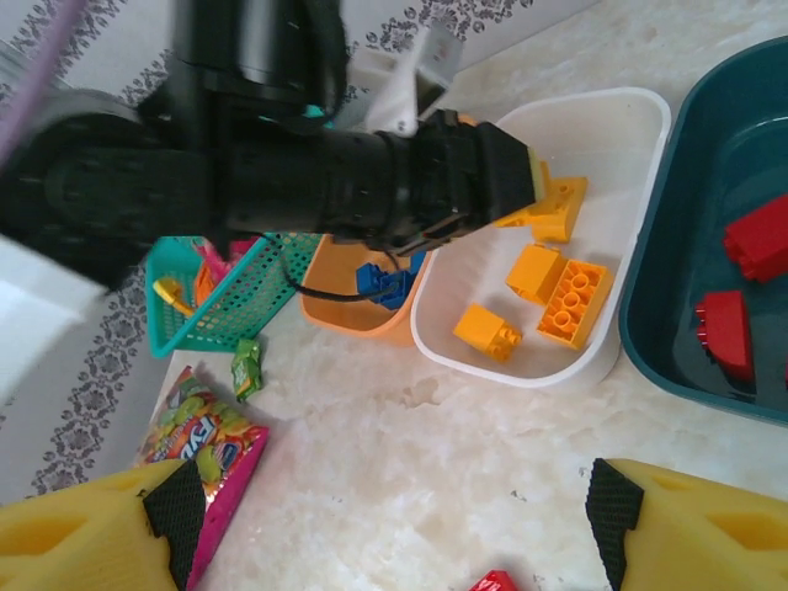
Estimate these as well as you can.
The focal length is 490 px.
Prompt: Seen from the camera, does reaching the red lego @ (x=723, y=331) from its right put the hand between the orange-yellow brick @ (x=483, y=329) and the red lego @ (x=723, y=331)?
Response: no

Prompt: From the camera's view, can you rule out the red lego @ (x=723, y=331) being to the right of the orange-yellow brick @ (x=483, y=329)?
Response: no

